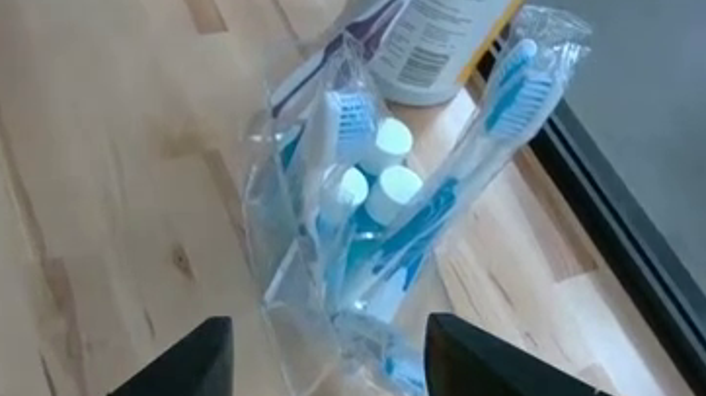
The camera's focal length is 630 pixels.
Q1. How far is the surface at column 484, row 365 from me, looking through this camera in centimeters?
A1. 8.9

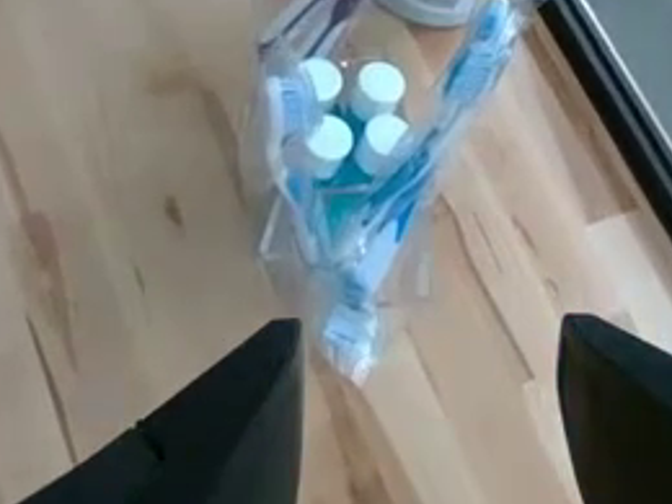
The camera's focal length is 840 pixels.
Q2. How far is the surface at column 254, row 484 from me, looking through this camera in centimeters?
A2. 7.8

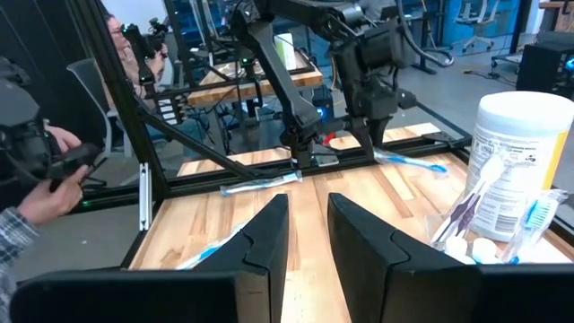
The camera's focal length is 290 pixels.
Q3. How far is the surface at column 322, row 106 from me, looking through this camera in centimeters?
A3. 236.1

